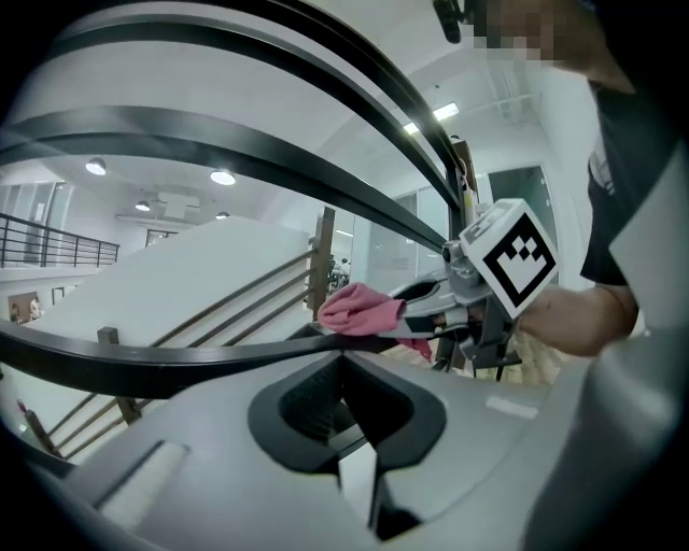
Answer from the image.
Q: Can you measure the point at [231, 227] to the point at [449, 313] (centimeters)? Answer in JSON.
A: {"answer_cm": 149.3}
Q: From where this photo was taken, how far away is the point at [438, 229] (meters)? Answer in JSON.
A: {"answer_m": 2.319}
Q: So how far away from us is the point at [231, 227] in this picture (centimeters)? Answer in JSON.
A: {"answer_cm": 115.9}
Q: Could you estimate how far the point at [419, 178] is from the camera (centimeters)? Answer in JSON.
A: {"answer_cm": 254.2}
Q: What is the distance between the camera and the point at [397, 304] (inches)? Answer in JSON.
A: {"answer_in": 6.1}
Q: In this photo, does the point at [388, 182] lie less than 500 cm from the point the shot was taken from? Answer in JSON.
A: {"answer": true}
